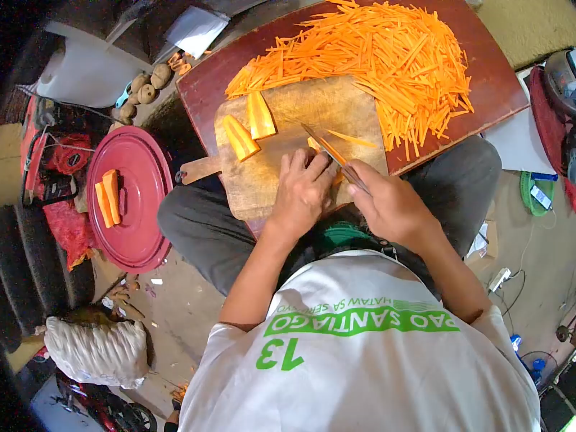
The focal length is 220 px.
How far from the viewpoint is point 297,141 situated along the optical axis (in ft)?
1.199

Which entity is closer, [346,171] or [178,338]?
[346,171]

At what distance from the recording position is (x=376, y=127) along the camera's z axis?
0.343 m

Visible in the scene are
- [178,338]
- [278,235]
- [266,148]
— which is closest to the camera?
[278,235]

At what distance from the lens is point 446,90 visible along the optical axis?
0.897ft

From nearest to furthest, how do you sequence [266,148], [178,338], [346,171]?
[346,171]
[266,148]
[178,338]

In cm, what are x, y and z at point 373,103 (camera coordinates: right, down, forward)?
(14.4, -20.3, 33.3)

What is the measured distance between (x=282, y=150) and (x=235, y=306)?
28.4cm

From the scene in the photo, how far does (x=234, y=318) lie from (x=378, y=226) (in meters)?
0.287

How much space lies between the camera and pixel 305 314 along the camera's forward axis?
0.849 ft

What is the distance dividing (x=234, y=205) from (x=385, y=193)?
26.4 centimetres

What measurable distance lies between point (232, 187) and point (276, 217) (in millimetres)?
115

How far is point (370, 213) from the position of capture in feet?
0.872

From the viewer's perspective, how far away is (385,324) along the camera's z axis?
203mm

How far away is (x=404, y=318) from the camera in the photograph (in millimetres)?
206

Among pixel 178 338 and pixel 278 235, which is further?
pixel 178 338

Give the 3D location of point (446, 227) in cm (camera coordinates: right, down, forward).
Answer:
(30.3, 1.9, 34.5)

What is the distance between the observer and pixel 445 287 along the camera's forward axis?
0.242 meters

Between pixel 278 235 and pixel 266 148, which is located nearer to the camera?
pixel 278 235

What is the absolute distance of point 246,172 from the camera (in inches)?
15.26

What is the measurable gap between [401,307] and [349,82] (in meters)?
0.368

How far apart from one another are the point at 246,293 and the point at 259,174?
0.206 metres

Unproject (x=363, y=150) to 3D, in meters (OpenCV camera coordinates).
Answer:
(0.127, -0.114, 0.351)
